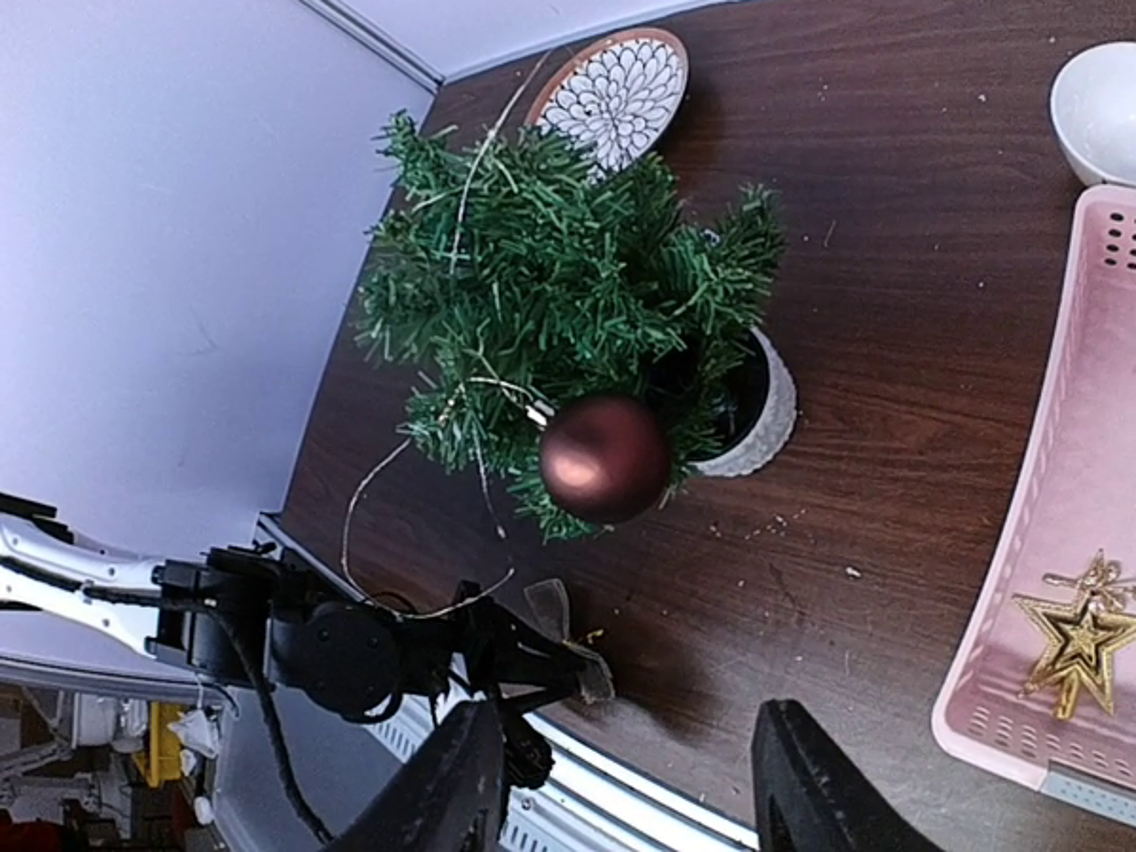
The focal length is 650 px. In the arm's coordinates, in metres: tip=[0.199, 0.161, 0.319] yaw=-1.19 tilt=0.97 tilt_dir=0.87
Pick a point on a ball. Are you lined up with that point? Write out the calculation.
Ball: at (604, 452)
Going straight down, the gripper lands at: (926, 654)
Error right in the image ≈ -0.062 m
Error up in the image ≈ 0.081 m
Image right, in the arm's axes = (cos(yaw), sin(yaw)) = (cos(-1.19), sin(-1.19)) = (0.372, -0.928)
Image up, in the arm's axes = (-sin(yaw), cos(yaw)) = (0.928, 0.372)
Move = error right · image right + error up · image up = -0.062 · (0.372, -0.928) + 0.081 · (0.928, 0.372) = (0.052, 0.088) m
New position = tip + move = (0.199, 0.161) + (0.052, 0.088) = (0.251, 0.249) m
Distance to move = √(0.052² + 0.088²) = 0.102 m
Lined up (within 0.02 m)? 0.102 ≥ 0.02, so no
